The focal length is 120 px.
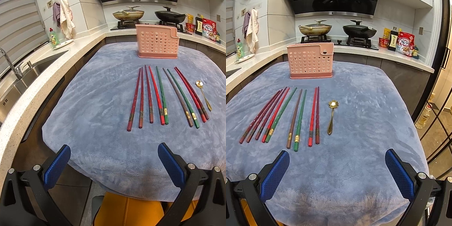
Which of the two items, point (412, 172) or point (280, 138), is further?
point (280, 138)

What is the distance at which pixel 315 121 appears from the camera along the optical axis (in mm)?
298

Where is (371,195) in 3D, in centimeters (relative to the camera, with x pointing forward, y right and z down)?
(16.8, 5.8, 14.5)

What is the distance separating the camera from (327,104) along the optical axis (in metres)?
0.351

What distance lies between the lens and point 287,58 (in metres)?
0.854

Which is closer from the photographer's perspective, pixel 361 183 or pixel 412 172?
pixel 412 172

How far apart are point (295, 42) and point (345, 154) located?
141.5 centimetres

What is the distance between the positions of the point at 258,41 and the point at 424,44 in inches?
62.83

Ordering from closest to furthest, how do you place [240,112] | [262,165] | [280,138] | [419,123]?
[262,165], [280,138], [240,112], [419,123]

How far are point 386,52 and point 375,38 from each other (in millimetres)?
499

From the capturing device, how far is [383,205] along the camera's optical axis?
15.1 cm

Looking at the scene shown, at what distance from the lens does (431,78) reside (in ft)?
2.771

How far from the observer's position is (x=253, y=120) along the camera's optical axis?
27.9 cm

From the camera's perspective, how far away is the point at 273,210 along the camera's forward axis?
0.418 ft

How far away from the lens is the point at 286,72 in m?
0.532

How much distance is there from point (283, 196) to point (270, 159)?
8.4cm

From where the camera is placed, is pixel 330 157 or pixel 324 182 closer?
pixel 324 182

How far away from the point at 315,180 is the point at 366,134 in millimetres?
158

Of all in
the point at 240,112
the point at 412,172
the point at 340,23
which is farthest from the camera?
the point at 340,23

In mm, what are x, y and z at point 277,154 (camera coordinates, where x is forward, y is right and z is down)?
(215, -131, 87)

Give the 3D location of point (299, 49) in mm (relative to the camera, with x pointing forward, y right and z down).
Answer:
(392, -150, -245)

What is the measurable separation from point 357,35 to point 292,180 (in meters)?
1.109

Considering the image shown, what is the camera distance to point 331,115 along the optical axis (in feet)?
1.032
